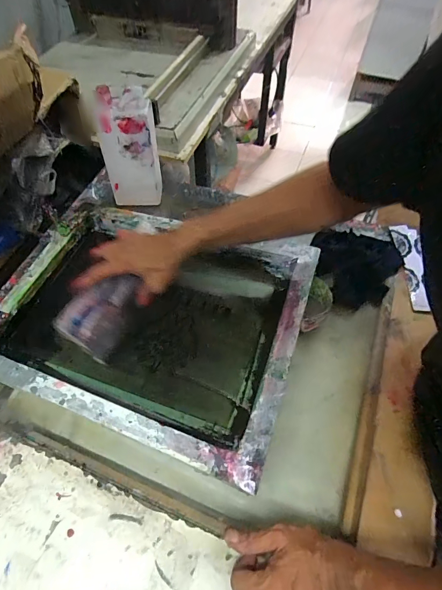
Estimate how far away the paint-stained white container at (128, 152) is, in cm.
64.4
